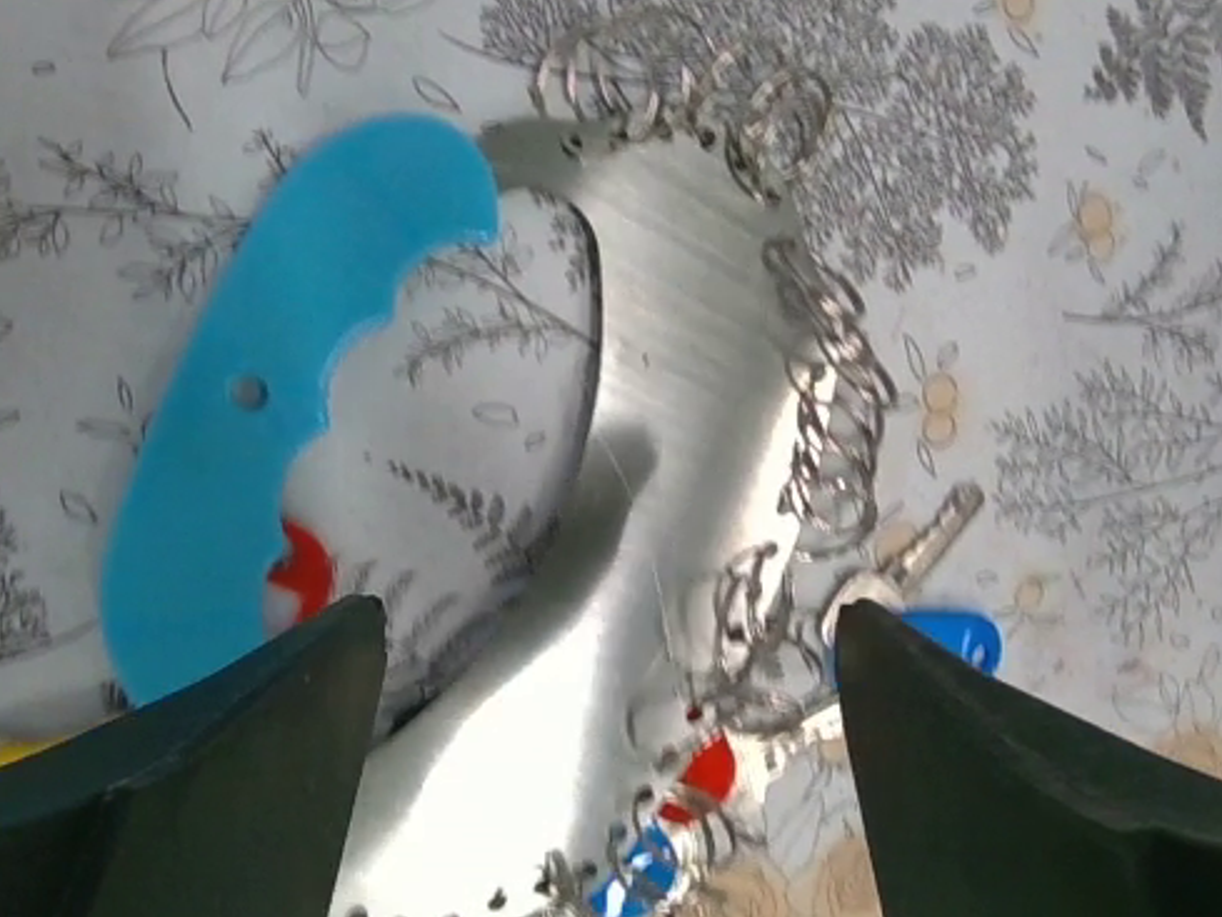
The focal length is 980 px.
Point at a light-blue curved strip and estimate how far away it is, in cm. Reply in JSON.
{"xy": [286, 383], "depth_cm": 16.8}
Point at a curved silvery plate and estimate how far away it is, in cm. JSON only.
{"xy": [660, 483], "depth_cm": 20.0}
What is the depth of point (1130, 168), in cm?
23.3
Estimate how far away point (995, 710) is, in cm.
9.9
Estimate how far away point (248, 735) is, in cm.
9.8
